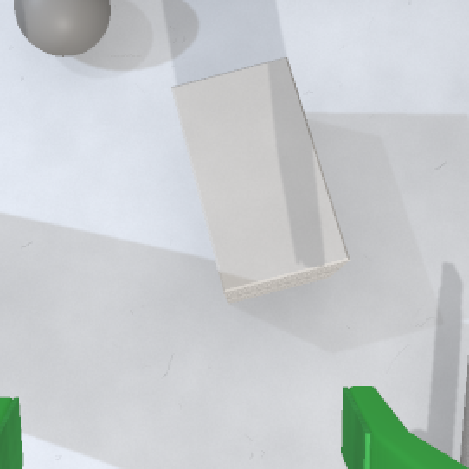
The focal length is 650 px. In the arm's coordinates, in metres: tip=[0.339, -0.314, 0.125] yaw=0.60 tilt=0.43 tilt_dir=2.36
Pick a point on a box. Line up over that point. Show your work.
Box: pixel (258, 180)
Going straight down, the gripper lands at: (204, 399)
Offset right in the image ≈ 0.023 m
Offset up in the image ≈ 0.073 m
Image right, in the arm's axes = (cos(yaw), sin(yaw)) = (cos(0.60), sin(0.60)) = (0.825, 0.565)
Image up, in the arm's axes = (-sin(yaw), cos(yaw)) = (-0.565, 0.825)
Move = offset right × image right + offset up × image up = 0.023 × (0.825, 0.565) + 0.073 × (-0.565, 0.825) = (-0.022, 0.073) m
Goal = tip + move = (0.339, -0.314) + (-0.022, 0.073) = (0.317, -0.241) m
Length of the move = √((-0.022)² + 0.073²) = 0.076 m
Lined up to begin with (within 0.02 m)? 0.076 ≥ 0.02, so no
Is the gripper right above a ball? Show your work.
Ball: pixel (61, 7)
Going straight down, the gripper lands at: (204, 399)
Offset right in the image ≈ -0.051 m
Offset up in the image ≈ 0.151 m
Image right, in the arm's axes = (cos(yaw), sin(yaw)) = (cos(0.60), sin(0.60)) = (0.825, 0.565)
Image up, in the arm's axes = (-sin(yaw), cos(yaw)) = (-0.565, 0.825)
Move = offset right × image right + offset up × image up = -0.051 × (0.825, 0.565) + 0.151 × (-0.565, 0.825) = (-0.127, 0.096) m
Goal = tip + move = (0.339, -0.314) + (-0.127, 0.096) = (0.212, -0.218) m
Length of the move = √((-0.127)² + 0.096²) = 0.159 m
Lined up (within 0.02 m)? 0.159 ≥ 0.02, so no
